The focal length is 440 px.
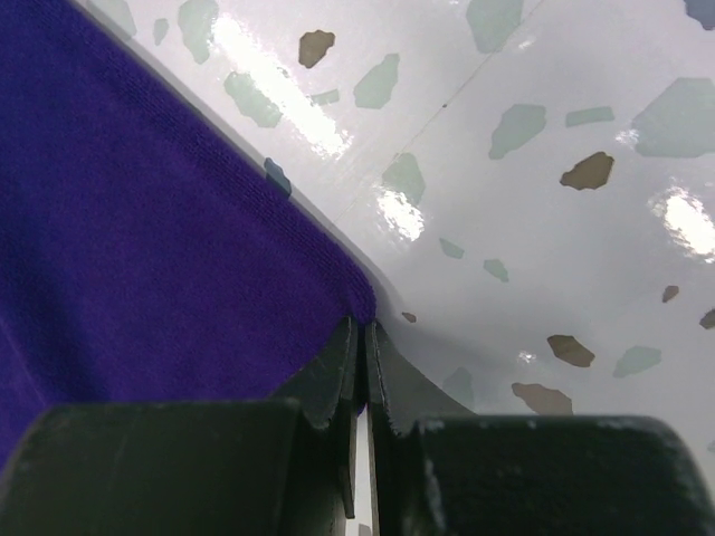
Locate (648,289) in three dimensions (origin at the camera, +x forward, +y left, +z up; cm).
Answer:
(11.6, -7.5, -0.4)

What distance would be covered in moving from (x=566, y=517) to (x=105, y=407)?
3.4 cm

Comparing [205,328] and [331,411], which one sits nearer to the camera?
[331,411]

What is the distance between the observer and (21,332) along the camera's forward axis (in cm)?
19.5

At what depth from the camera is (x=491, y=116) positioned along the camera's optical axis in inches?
4.51

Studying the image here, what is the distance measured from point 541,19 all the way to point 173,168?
12.1 centimetres

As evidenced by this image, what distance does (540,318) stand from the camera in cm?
13.0

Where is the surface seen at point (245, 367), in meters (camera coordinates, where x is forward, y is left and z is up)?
(0.171, 0.047, -0.036)

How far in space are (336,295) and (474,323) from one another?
0.046m

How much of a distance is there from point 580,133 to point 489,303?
0.053 metres

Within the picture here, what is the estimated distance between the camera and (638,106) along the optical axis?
102 millimetres

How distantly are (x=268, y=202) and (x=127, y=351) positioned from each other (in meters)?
0.100

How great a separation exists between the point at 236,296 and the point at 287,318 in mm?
21

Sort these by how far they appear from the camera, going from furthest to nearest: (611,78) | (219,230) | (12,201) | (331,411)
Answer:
1. (12,201)
2. (219,230)
3. (611,78)
4. (331,411)

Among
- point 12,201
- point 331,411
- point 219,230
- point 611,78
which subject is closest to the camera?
point 331,411

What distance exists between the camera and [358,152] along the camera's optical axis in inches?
5.15

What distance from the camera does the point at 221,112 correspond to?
0.465 feet

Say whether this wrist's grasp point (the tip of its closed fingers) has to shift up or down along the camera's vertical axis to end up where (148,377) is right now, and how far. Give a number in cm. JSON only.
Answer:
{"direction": "down", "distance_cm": 2.7}

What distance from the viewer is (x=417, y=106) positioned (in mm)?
120

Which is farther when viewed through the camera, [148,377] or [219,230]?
[148,377]

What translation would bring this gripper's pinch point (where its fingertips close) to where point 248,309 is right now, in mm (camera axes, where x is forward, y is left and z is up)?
(12, 42, 5)

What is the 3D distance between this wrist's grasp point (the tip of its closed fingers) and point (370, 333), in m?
0.025

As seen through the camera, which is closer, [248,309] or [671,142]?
[671,142]

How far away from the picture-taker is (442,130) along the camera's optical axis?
4.73 inches

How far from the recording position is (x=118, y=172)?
160 mm

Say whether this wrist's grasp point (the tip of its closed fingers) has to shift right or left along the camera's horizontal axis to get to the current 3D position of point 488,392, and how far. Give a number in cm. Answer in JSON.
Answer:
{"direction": "right", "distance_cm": 4.2}

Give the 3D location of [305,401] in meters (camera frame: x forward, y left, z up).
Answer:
(0.079, 0.011, -0.023)
